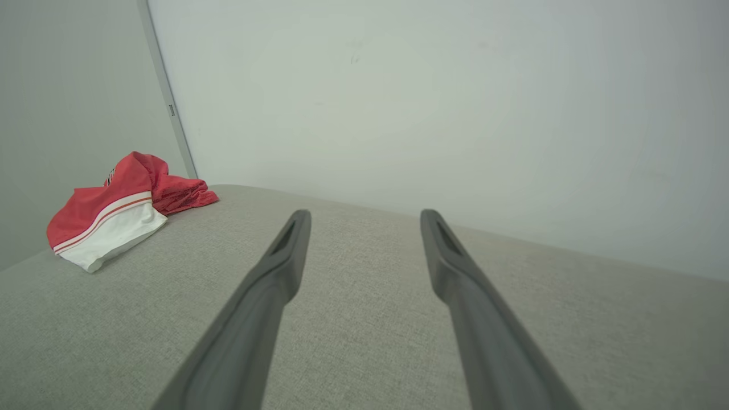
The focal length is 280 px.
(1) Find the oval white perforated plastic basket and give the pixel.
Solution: I can't find the oval white perforated plastic basket in this picture.
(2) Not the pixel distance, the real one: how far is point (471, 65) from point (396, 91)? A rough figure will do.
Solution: 6 inches.
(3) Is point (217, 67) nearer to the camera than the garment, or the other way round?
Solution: The garment.
